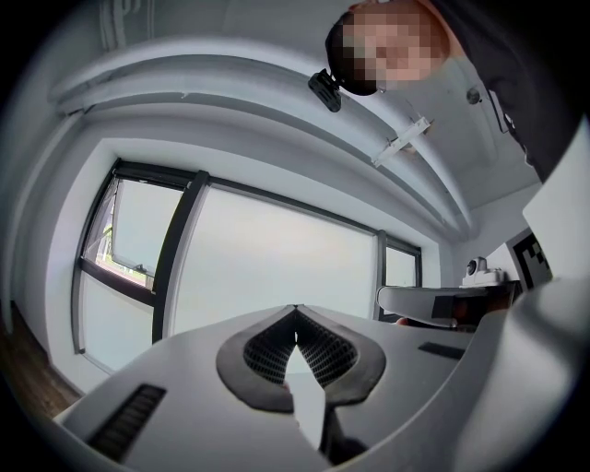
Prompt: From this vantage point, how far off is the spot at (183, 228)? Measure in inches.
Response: 27.8 in

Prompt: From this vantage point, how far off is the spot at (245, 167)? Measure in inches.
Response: 29.5 in

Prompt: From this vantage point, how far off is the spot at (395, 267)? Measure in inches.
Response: 52.5 in

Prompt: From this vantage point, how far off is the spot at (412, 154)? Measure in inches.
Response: 28.3 in

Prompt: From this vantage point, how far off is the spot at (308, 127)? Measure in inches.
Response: 27.3 in

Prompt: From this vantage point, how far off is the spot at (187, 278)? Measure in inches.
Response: 28.5 in

